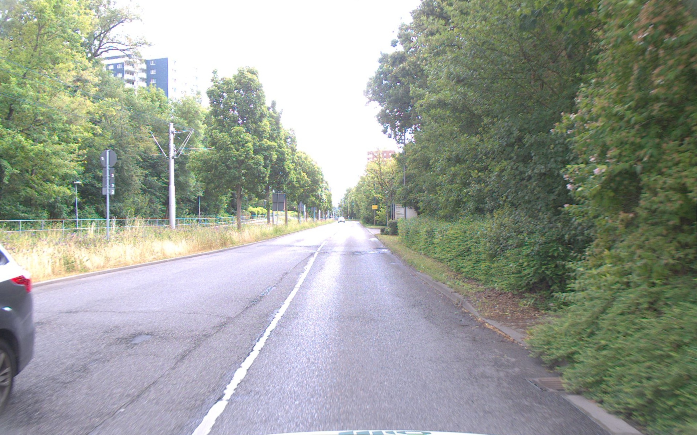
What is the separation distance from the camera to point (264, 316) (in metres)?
9.06

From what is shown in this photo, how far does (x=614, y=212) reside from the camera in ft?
20.7

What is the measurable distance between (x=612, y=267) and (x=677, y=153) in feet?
4.40

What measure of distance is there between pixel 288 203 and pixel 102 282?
1987 inches

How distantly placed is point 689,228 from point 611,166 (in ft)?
2.98

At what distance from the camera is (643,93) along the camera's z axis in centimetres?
573

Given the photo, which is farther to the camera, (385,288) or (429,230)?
(429,230)

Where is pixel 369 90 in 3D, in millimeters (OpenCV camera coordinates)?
(761, -6033, 29908)

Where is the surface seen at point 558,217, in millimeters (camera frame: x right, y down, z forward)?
(3487, 53, 10019)

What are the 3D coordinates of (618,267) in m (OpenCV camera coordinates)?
(2.74, 0.53, 6.08)

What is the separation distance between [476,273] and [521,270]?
3.11m

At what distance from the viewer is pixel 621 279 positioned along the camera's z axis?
5.90m

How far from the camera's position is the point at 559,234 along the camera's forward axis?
9.48 metres

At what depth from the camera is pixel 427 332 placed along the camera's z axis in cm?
798

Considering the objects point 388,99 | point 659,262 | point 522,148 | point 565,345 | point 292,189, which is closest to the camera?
point 659,262

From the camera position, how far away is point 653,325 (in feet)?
16.0

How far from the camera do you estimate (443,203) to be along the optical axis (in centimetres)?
1911

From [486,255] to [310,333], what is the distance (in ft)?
17.4

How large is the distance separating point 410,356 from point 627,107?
11.1ft

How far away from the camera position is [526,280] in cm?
976

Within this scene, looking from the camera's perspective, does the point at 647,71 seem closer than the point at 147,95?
Yes

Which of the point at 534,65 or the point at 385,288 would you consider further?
the point at 385,288

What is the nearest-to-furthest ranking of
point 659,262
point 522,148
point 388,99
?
point 659,262 → point 522,148 → point 388,99
